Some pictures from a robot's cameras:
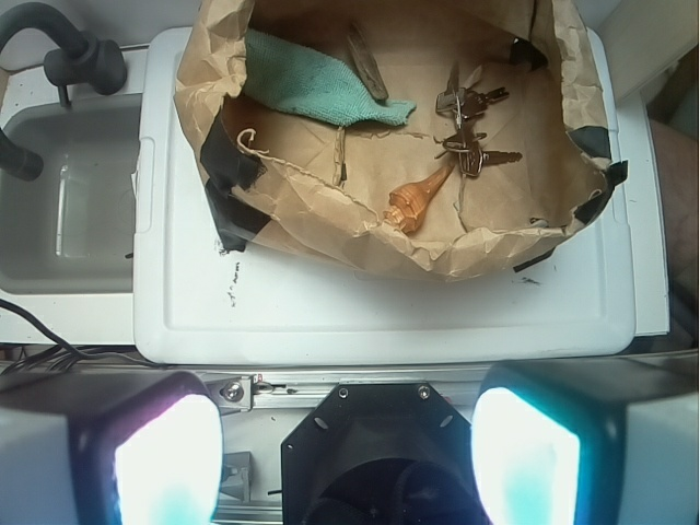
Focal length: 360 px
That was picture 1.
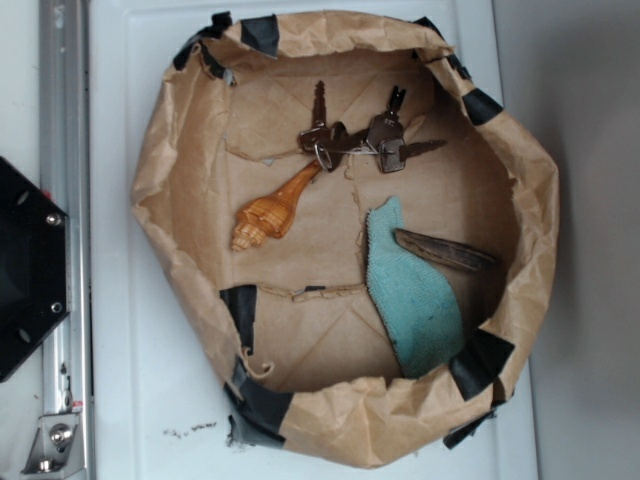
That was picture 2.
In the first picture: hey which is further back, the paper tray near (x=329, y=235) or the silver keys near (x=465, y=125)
The silver keys

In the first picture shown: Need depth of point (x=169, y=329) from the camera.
285 mm

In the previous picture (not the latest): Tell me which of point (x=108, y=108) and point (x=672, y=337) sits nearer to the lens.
Point (x=672, y=337)

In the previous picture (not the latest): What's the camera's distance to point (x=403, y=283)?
285 mm

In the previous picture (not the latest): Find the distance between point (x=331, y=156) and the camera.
295 mm

